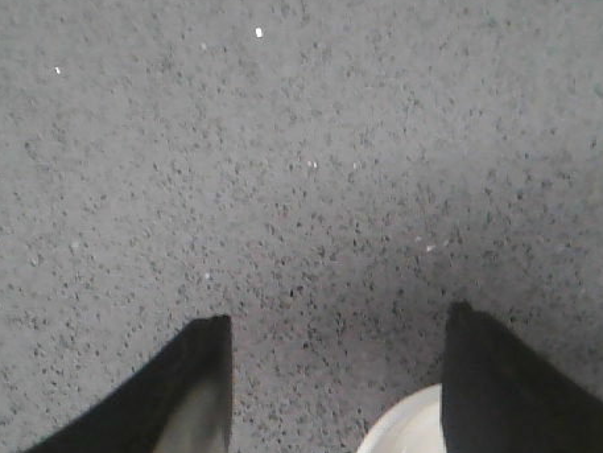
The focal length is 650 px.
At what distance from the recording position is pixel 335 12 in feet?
1.241

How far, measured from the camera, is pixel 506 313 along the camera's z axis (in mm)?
312

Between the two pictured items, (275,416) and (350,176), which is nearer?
(275,416)

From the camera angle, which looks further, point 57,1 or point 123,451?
point 57,1

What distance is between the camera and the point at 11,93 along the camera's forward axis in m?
0.419

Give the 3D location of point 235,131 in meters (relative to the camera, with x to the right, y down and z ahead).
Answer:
(-0.038, -0.055, 0.374)

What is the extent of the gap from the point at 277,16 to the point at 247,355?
19.9 centimetres

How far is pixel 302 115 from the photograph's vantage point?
0.366 meters

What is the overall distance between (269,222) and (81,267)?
112mm

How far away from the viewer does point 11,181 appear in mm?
402

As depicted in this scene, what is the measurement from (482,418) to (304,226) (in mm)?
251

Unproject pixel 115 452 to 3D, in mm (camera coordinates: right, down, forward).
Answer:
(-21, 25, 75)

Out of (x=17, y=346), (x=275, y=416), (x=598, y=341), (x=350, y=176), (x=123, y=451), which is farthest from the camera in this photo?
(x=17, y=346)

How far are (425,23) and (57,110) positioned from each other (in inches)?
9.03

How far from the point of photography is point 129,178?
0.382 metres

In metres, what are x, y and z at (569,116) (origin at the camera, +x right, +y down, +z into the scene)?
(0.139, -0.057, 0.329)

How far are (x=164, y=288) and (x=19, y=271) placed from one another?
91 millimetres

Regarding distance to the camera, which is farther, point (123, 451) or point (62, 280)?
point (62, 280)

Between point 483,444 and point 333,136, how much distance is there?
0.271 metres

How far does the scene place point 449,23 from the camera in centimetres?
35.9

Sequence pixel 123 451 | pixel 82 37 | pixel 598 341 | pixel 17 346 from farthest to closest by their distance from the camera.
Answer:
pixel 82 37 → pixel 17 346 → pixel 598 341 → pixel 123 451

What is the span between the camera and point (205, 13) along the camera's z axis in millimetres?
400

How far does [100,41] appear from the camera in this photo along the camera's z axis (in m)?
0.413
